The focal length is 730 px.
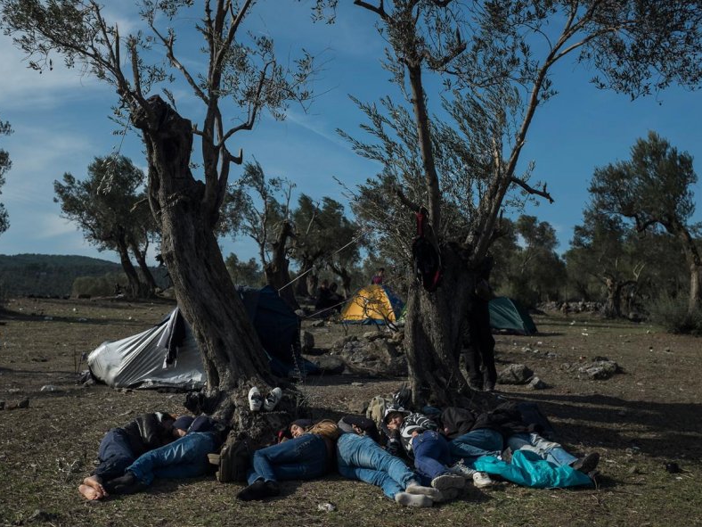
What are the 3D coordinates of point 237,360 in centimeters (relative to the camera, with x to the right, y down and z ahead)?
(-133, 114, 857)

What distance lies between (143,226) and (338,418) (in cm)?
3216

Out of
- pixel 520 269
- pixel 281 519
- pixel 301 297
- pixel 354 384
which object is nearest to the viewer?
pixel 281 519

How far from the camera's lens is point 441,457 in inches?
263

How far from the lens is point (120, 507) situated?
571 cm

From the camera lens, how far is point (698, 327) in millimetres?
21502

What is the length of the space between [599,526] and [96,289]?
5034cm

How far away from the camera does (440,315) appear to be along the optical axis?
28.5 ft

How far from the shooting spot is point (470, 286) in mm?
9030

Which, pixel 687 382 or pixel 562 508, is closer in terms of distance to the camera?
pixel 562 508

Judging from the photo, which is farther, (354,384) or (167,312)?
(167,312)

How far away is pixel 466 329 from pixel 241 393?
13.1 ft

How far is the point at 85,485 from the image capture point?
5.99 metres

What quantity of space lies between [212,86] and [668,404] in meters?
7.80

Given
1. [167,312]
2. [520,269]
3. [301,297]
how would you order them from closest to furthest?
[167,312] < [301,297] < [520,269]

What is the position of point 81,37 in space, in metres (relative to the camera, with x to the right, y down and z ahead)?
(-3.33, -2.78, 8.95)

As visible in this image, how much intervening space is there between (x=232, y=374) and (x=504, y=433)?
3.17 m

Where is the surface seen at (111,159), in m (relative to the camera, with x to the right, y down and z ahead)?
(-3.03, -1.32, 9.21)

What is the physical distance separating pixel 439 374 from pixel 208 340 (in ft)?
9.05

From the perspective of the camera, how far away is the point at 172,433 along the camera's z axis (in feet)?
23.8

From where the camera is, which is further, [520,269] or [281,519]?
[520,269]

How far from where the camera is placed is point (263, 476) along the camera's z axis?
6.26 meters

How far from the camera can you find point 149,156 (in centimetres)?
915
